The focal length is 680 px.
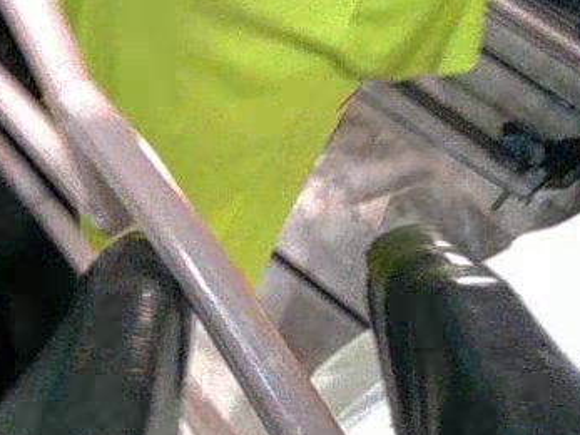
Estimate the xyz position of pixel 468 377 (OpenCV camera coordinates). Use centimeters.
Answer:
(1.7, 1.5, 6.5)

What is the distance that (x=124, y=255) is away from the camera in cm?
7.9

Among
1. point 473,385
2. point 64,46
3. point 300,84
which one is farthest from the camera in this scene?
point 300,84

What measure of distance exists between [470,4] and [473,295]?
61.8cm

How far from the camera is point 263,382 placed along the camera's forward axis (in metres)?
0.073

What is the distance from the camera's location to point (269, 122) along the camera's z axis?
2.201ft

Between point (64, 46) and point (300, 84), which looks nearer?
point (64, 46)

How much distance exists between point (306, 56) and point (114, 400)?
589 mm

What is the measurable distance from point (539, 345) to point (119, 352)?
1.61 inches

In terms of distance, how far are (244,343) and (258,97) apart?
582 millimetres

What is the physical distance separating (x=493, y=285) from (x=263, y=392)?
0.092 ft

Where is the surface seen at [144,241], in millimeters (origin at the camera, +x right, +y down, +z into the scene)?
(-18, 3, 81)

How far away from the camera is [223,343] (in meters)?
0.074

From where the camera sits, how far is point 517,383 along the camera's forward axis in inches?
2.49

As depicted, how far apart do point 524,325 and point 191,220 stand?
0.124ft

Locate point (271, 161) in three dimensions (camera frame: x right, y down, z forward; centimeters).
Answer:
(-2.1, -6.0, 72.3)

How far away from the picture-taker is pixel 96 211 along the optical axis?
99 millimetres

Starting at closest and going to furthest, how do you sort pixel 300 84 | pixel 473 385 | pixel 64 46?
pixel 473 385 < pixel 64 46 < pixel 300 84

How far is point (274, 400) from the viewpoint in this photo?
73 millimetres

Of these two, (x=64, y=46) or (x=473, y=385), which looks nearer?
(x=473, y=385)

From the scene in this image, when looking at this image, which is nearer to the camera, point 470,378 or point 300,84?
point 470,378

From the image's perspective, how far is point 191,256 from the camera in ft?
0.250

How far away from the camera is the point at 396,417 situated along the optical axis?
0.283ft
